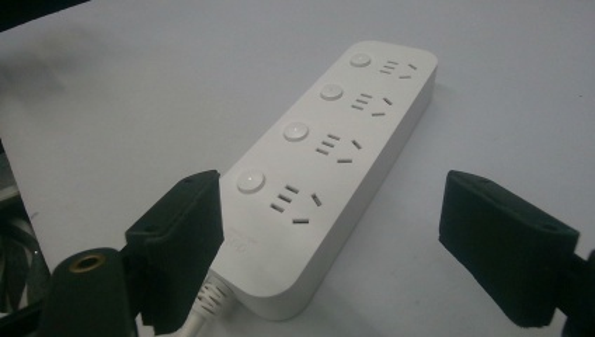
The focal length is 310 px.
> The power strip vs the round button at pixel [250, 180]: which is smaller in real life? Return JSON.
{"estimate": "round button"}
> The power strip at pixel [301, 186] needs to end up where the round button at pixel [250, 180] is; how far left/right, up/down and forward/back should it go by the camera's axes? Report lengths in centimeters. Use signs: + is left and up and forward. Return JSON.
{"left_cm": 2.6, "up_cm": 0.3, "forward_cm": 0.5}
